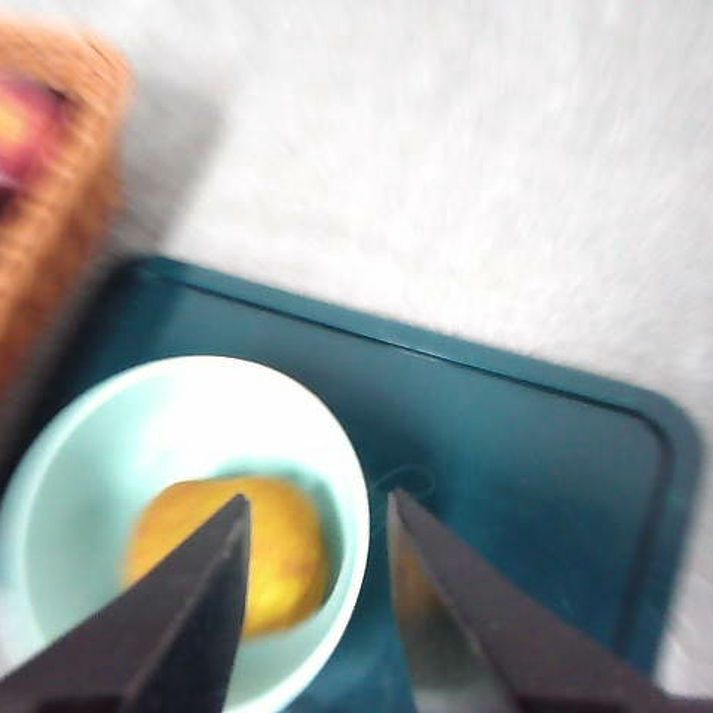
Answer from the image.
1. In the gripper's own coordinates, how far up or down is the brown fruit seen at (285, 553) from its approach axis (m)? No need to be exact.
0.07 m down.
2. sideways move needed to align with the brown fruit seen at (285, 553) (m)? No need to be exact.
0.01 m to the left.
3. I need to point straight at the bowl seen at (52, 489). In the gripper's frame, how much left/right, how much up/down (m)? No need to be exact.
0.09 m to the left, 0.06 m down.
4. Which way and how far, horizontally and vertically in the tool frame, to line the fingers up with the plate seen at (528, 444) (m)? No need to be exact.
0.08 m to the right, 0.06 m down.
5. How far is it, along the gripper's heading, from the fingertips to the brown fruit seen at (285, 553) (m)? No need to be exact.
0.08 m.
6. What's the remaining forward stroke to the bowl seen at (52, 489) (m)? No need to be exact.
0.10 m.
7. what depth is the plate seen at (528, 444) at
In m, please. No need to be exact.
0.26 m.
